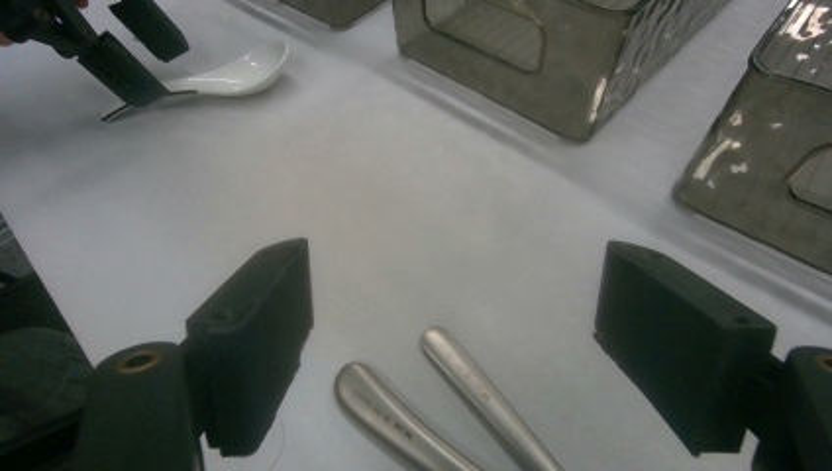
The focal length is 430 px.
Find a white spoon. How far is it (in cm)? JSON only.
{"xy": [244, 77], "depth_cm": 29.7}
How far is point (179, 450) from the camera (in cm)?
4.7
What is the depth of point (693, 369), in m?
0.07
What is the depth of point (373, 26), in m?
0.32
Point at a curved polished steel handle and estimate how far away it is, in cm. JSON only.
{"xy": [373, 407], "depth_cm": 16.5}
